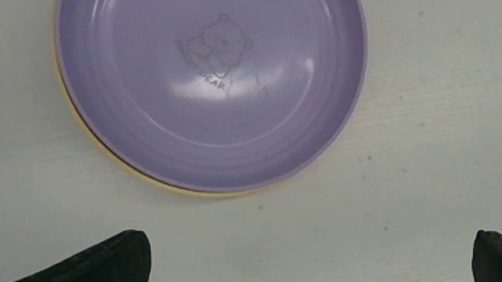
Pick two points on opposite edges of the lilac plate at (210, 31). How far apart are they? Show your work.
Physical size ≈ 19.8 cm
Opposite edges: (56, 37), (365, 37)
Size in pixels = 365 - 56 = 309 px
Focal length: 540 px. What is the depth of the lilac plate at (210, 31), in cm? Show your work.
Distance from the camera = focal length × physical size / size in pixels = 540 × 19.8 / 309 = 34.6 cm
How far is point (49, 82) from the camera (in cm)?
37.9
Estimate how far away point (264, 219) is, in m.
0.411
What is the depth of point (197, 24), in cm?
36.7
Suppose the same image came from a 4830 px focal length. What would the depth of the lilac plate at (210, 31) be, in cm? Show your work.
Distance from the camera = focal length × physical size / size in pixels = 4830 × 19.8 / 309 = 309.5 cm
